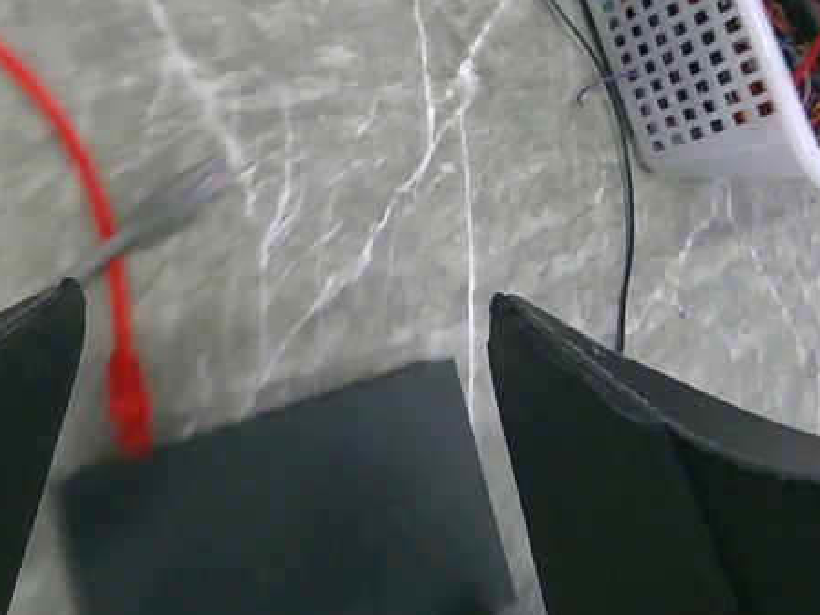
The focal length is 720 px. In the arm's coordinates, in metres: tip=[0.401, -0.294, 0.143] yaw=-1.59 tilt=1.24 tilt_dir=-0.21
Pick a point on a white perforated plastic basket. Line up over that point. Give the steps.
White perforated plastic basket: pixel (713, 106)
Where the gripper would land: (125, 363)
Gap right in the image ≈ 0.265 m
Gap up in the image ≈ 0.140 m
Image right, in the arm's axes = (cos(yaw), sin(yaw)) = (cos(-1.59), sin(-1.59)) = (-0.019, -1.000)
Image up, in the arm's axes = (-sin(yaw), cos(yaw)) = (1.000, -0.019)
Move = gap right × image right + gap up × image up = 0.265 × (-0.019, -1.000) + 0.140 × (1.000, -0.019) = (0.135, -0.268) m
New position = tip + move = (0.401, -0.294) + (0.135, -0.268) = (0.536, -0.562) m
Length of the move = √(0.135² + (-0.268)²) = 0.300 m
Lined up before the move (within 0.02 m)? 0.300 ≥ 0.02, so no
